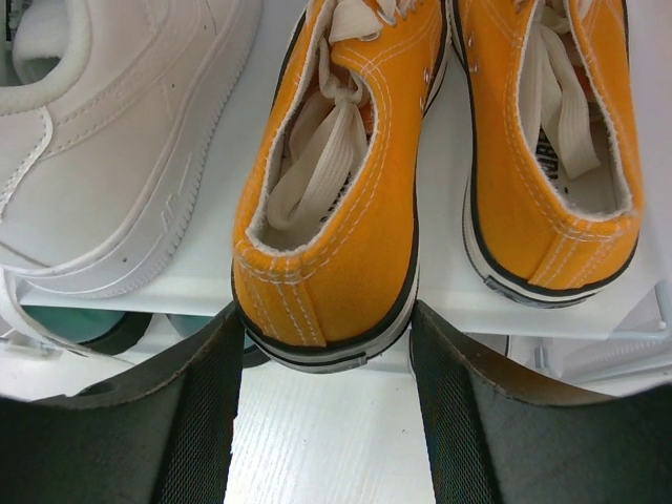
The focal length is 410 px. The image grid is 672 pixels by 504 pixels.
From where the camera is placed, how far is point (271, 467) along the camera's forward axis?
0.957 ft

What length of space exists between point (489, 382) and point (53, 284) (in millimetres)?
172

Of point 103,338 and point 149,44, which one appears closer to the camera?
point 149,44

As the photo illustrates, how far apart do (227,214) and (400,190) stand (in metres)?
0.10

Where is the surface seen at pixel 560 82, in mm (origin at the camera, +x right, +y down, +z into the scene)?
(84, -63, 150)

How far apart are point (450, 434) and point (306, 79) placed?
11.7cm

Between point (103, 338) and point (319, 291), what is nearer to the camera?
point (319, 291)

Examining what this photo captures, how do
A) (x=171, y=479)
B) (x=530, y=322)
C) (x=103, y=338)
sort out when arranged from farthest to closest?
(x=103, y=338)
(x=530, y=322)
(x=171, y=479)

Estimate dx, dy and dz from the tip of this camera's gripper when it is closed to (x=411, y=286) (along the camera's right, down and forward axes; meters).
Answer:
(0.028, -0.009, -0.007)

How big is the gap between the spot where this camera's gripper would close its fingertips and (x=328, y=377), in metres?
0.18

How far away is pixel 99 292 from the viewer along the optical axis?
0.586ft

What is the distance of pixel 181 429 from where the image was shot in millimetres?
82

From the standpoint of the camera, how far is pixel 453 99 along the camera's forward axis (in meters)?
0.22

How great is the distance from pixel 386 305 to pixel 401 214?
0.03 meters

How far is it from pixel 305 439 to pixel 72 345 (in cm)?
16.6

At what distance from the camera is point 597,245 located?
12.0cm

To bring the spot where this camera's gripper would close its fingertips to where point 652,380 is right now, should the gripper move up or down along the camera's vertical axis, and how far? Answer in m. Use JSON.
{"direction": "down", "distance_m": 0.035}

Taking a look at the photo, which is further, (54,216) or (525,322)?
(525,322)

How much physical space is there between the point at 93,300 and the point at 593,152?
0.21m

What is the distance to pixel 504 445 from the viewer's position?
6.8 cm

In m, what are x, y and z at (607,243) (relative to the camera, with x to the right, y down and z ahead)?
(0.080, -0.003, 0.118)

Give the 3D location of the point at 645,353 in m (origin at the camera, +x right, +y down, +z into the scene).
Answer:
(0.139, 0.045, 0.181)

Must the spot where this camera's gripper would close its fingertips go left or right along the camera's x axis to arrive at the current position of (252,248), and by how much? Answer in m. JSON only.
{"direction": "left", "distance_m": 0.021}

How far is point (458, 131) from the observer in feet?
0.69

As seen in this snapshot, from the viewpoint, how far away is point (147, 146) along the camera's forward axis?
166 millimetres

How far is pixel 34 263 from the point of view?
15.1cm

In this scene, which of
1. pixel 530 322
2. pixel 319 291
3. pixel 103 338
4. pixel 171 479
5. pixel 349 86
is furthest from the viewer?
pixel 103 338
